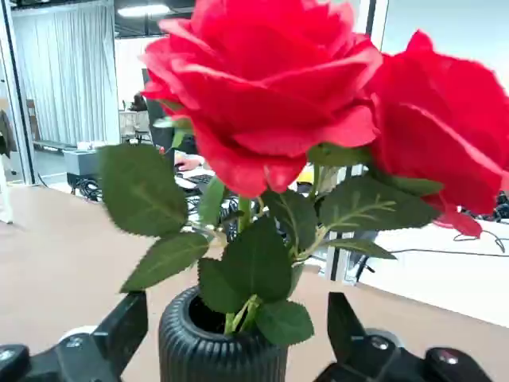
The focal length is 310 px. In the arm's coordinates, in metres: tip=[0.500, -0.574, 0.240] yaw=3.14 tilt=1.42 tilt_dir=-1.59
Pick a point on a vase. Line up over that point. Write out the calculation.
Vase: pixel (215, 353)
Spot straight below the gripper: (235, 370)
Error right in the picture ≈ -0.012 m
Error up in the picture ≈ 0.009 m
Picture right, in the arm's axes = (cos(yaw), sin(yaw)) = (cos(3.14), sin(3.14)) = (-1.000, 0.002)
Picture up, in the arm's axes = (-sin(yaw), cos(yaw)) = (-0.002, -1.000)
Move = error right × picture right + error up × picture up = -0.012 × (-1.000, 0.002) + 0.009 × (-0.002, -1.000) = (0.012, -0.009) m
New position = tip + move = (0.500, -0.574) + (0.012, -0.009) = (0.512, -0.583) m
Length of the move = √(0.012² + (-0.009)²) = 0.015 m
Lined up to begin with (within 0.02 m)? 0.015 < 0.02, so yes
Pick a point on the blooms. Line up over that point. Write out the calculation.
Blooms: pixel (270, 104)
Spot straight below the gripper: (235, 370)
Error right in the picture ≈ 0.009 m
Error up in the picture ≈ -0.022 m (measured parallel to the ground, though from here the point appears above the landing spot)
Picture right, in the arm's axes = (cos(yaw), sin(yaw)) = (cos(3.14), sin(3.14)) = (-1.000, 0.002)
Picture up, in the arm's axes = (-sin(yaw), cos(yaw)) = (-0.002, -1.000)
Move = error right × picture right + error up × picture up = 0.009 × (-1.000, 0.002) + (-0.022) × (-0.002, -1.000) = (-0.009, 0.022) m
New position = tip + move = (0.500, -0.574) + (-0.009, 0.022) = (0.491, -0.552) m
Length of the move = √((-0.009)² + 0.022²) = 0.024 m
Lined up to begin with (within 0.02 m)? 0.024 ≥ 0.02, so no
